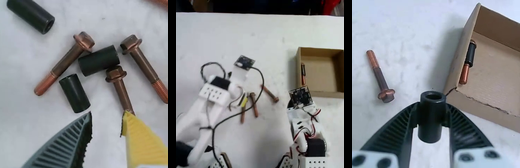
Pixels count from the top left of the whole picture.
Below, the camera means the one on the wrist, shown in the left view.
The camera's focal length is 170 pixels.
(1) From this photo, how wide is the crosswise sleeve located at (98, 60), in centimeters?
Solution: 1.8 cm
(2) Please tell me how long the crosswise sleeve located at (98, 60) is.
A. 1.9 cm B. 3.7 cm
Solution: B
(3) How far away does the crosswise sleeve located at (98, 60) sit from the point where this was shot?
A. 15.4 cm B. 9.9 cm
Solution: A
